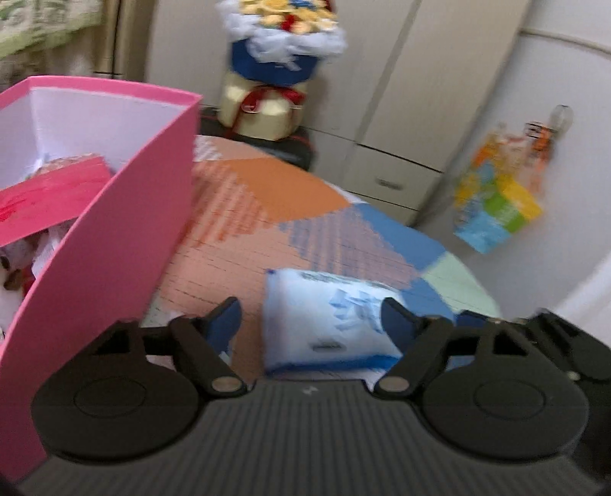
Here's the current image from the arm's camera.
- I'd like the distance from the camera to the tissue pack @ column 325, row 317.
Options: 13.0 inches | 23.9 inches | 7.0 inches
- 7.0 inches
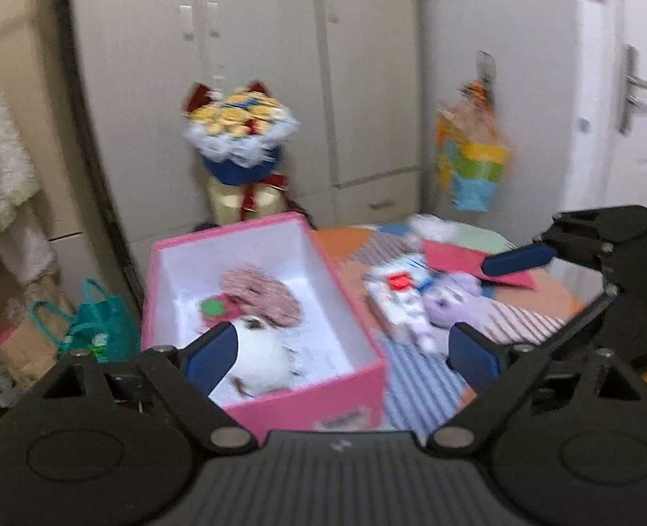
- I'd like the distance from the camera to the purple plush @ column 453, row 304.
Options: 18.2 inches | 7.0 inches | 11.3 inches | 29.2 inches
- 18.2 inches
